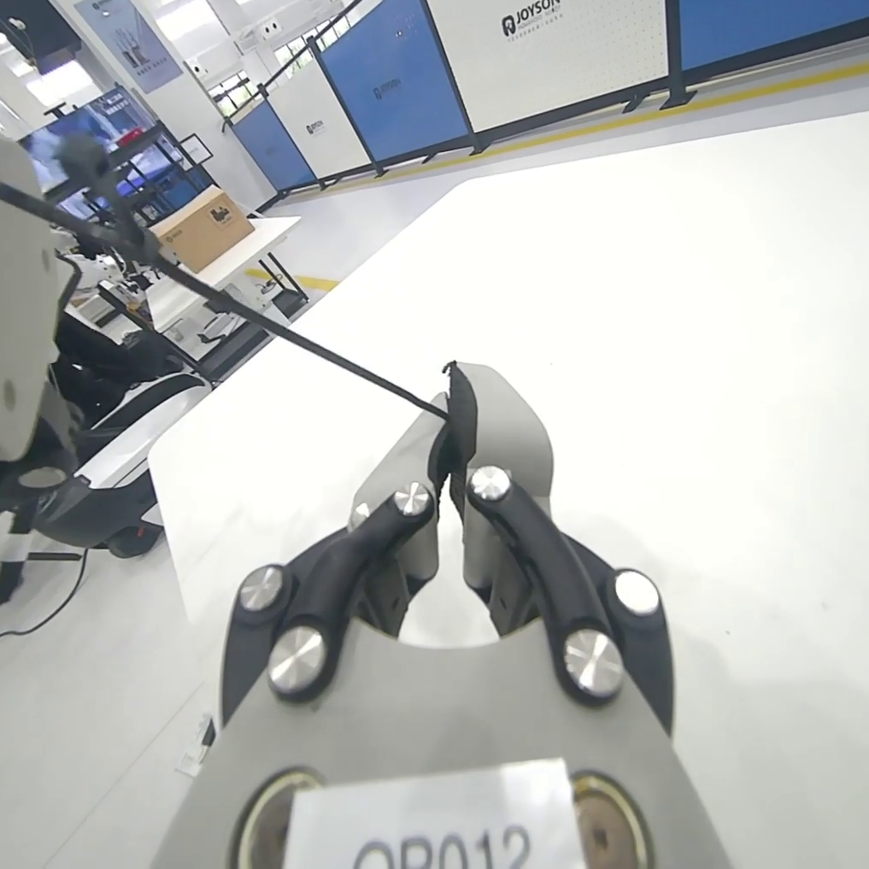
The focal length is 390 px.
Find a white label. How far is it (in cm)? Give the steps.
Location: (507, 817)
Opposite edges: (291, 813), (574, 813)
Size in pixels = 574 − 291 = 283 px
Physical size ≈ 3.2 cm
Depth = focal length × physical size / size in pixels = 390 × 3.2 / 283 = 4.4 cm
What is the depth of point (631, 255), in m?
0.303
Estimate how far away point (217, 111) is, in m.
3.875
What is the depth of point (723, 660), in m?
0.134
